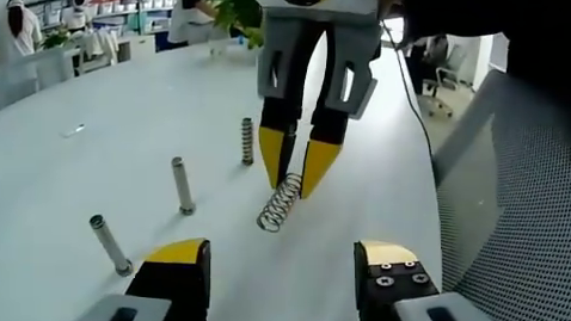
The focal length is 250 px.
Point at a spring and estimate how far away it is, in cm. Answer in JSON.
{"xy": [271, 217], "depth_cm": 17.1}
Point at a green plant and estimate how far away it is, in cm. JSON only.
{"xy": [240, 12], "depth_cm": 73.9}
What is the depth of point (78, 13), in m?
2.51
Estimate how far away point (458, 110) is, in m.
2.46
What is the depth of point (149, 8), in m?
3.59
